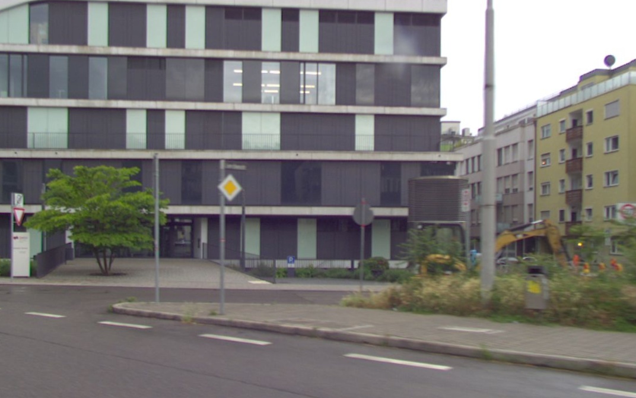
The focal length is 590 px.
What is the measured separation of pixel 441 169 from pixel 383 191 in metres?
4.16

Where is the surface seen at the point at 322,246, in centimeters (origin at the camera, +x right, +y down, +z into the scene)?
(26, 330, 4243)

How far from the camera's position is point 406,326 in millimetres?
11785

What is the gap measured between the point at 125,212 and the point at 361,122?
21.4 m

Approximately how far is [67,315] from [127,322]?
309 cm

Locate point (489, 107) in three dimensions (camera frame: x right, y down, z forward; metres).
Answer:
(3.81, -1.98, 13.85)

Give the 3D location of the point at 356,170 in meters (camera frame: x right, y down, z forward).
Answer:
(2.56, -1.87, 40.59)

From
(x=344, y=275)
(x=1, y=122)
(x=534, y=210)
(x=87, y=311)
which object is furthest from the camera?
(x=534, y=210)

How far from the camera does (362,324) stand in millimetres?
11908

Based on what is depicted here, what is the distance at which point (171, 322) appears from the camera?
40.0 ft

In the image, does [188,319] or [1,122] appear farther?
[1,122]

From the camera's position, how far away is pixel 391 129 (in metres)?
43.8

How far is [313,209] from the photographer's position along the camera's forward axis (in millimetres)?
40149

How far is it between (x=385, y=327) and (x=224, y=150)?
31.7 m

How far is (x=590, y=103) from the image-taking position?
5409 centimetres

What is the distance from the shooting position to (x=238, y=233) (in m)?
41.5

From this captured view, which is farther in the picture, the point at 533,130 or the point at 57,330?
the point at 533,130

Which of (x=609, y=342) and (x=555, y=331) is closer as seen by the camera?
(x=609, y=342)

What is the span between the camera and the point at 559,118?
5883 cm

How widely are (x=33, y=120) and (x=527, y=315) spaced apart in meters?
36.8

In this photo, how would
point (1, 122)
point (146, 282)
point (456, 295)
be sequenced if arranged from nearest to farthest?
point (456, 295), point (146, 282), point (1, 122)

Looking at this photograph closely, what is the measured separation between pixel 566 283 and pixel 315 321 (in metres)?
5.55

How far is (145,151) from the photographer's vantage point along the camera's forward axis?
4085cm
